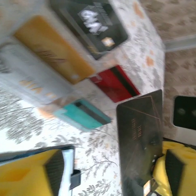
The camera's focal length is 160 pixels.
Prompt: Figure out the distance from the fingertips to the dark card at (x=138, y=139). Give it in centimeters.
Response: 2.2 cm

